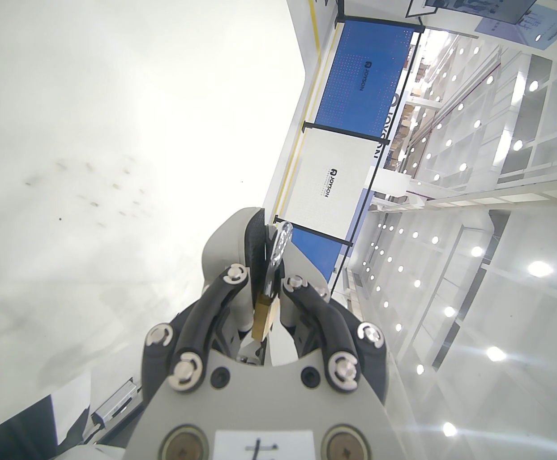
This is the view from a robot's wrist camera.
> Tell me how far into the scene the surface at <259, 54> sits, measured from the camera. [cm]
Around 33.0 centimeters.
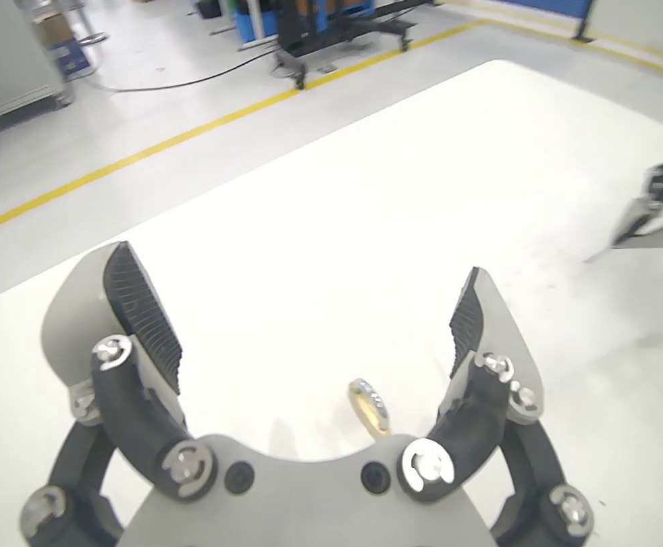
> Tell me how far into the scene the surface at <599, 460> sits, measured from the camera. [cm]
Around 25.5 centimeters.
